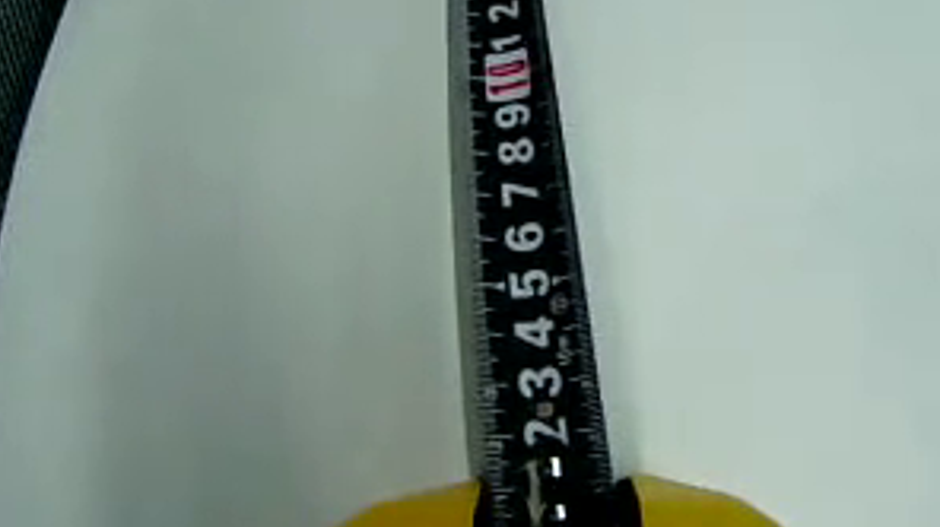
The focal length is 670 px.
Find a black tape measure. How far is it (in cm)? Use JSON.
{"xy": [531, 369], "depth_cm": 12.5}
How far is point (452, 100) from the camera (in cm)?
16.2
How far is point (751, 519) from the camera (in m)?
0.09
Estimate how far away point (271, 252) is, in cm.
14.9
